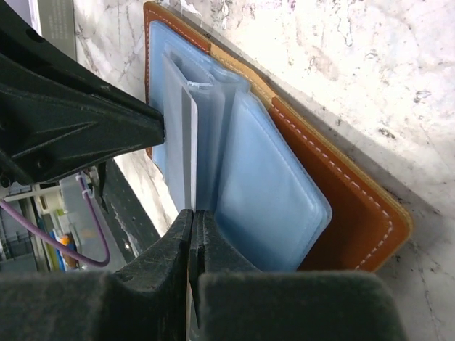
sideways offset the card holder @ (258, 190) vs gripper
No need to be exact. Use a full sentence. I need to move sideways to line up with the card holder @ (258, 190), and the move is 24 mm right.
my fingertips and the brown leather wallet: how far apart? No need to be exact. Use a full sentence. The gap from the gripper tips to the brown leather wallet is around 80 mm.
